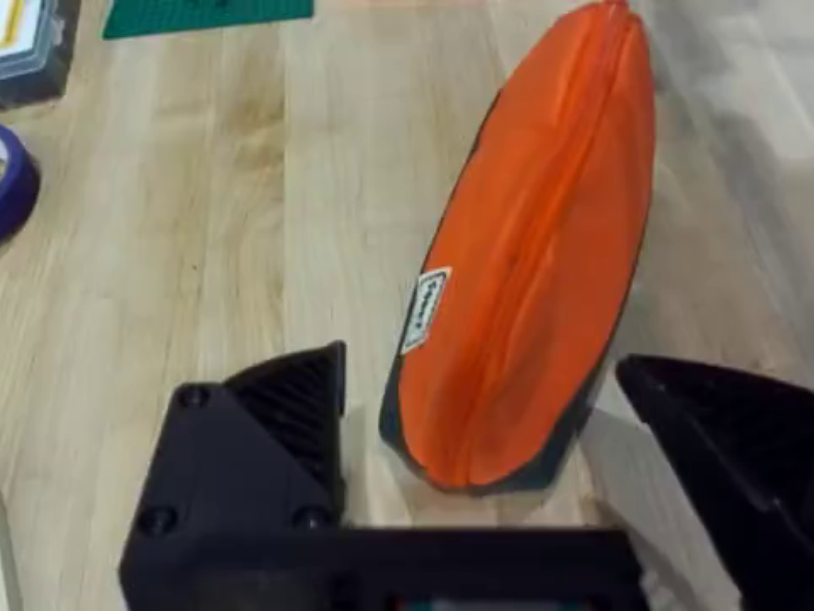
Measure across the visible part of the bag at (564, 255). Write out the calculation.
True size ≈ 7.8 cm
Endpoints: (445, 214), (632, 279)
Size in the image = √((632 - 445)² + (279 - 214)²) = 198 px
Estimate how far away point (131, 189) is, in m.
0.385
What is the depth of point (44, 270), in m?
0.366
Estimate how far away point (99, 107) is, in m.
0.428
